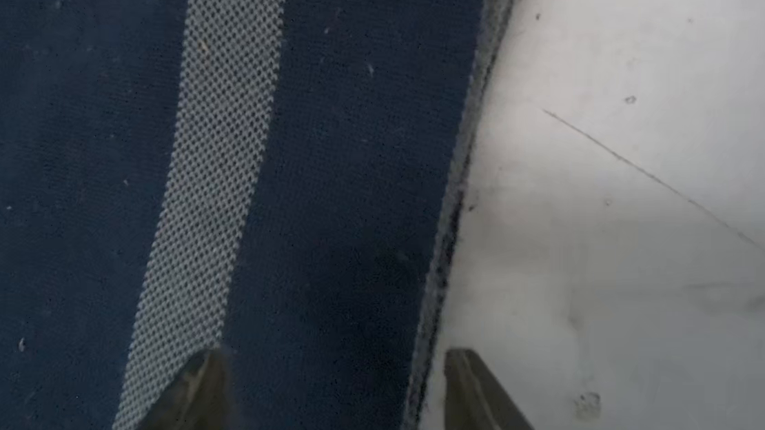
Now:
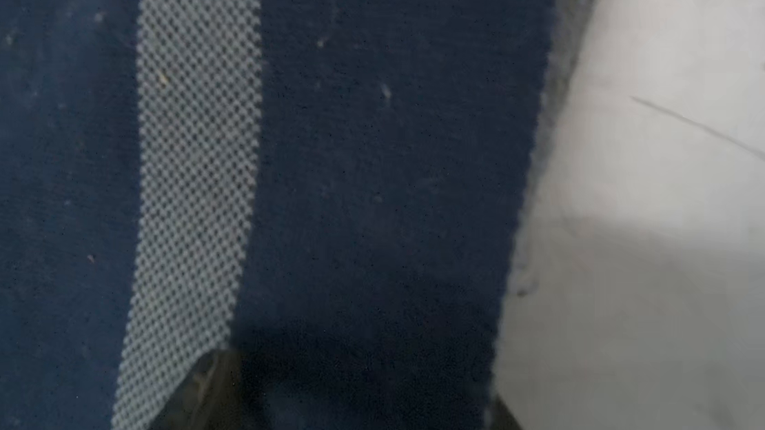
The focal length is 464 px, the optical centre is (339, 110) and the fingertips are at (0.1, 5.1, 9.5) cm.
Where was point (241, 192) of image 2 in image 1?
[257, 134]
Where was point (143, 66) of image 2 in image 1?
[189, 35]
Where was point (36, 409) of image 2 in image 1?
[66, 302]
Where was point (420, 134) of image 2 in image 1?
[393, 98]
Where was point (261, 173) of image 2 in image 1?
[273, 120]
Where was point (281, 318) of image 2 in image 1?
[282, 224]
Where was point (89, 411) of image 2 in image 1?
[116, 300]
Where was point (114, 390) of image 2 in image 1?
[141, 282]
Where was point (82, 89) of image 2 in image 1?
[135, 49]
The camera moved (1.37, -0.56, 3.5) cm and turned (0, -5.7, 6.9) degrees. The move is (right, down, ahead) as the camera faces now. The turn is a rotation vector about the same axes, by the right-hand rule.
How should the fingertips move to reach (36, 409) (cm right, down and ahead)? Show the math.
In image 1: (66, 302)
Lens distortion: small
Corrected for the turn = (66, 302) rotated by (0, 5.7, -6.9) degrees = (148, 320)
Parallax in x = 148 - 36 = 112 px
Pixels from centre = 148 - 339 = -191 px
Depth = (focal length × move right - pixels from centre × move ahead) / parallax = (464 × 1.37 - (-191) × 3.5) / 112 = (635.68 - (-668.5)) / 112 = 1304.18 / 112 = 11.6 cm
Right of the camera ≈ -7.6 cm
Down from the camera ≈ 7.0 cm
Offset = (right, down, depth) - fingertips = (-7.6, 7.0, 11.6) - (0.1, 5.1, 9.5) = (-7.7, 1.9, 2.1) cm
Would the fingertips close on that exact spot? no
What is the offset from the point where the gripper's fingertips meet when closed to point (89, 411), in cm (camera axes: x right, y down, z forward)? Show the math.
In image 1: (116, 300)
Lens distortion: small
Corrected for the turn = (116, 300) rotated by (0, 5.7, -6.9) degrees = (193, 314)
Parallax in x = 193 - 89 = 104 px
Pixels from centre = 193 - 339 = -146 px
Depth = (focal length × move right - pixels from centre × move ahead) / parallax = (464 × 1.37 - (-146) × 3.5) / 104 = (635.68 - (-511)) / 104 = 1146.68 / 104 = 11.0 cm
Right of the camera ≈ -5.9 cm
Down from the camera ≈ 6.6 cm
Offset = (right, down, depth) - fingertips = (-5.9, 6.6, 11.0) - (0.1, 5.1, 9.5) = (-6.0, 1.5, 1.5) cm
Would the fingertips close on that exact spot? no
